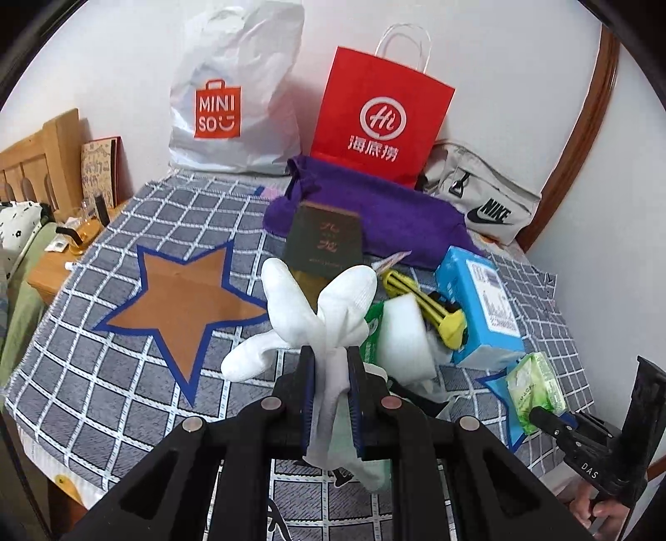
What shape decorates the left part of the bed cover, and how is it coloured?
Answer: It is a large brown star with a dark blue border.
What's the length of the vector from the grey checked blanket at column 137, row 375 to the spot at pixel column 520, row 240? (Unit: inches) Digits only.
Answer: 39.2
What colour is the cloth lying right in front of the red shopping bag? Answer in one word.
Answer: Purple
How far away from the viewer does the grey checked blanket at column 137, row 375 sit? (Unit: inches) Digits only.
Answer: 6.7
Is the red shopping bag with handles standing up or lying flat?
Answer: standing up
Depth check: which is nearer the camera, the white Miniso bag at column 233, row 104 or the spot at pixel column 396, row 105?
Answer: white Miniso bag at column 233, row 104
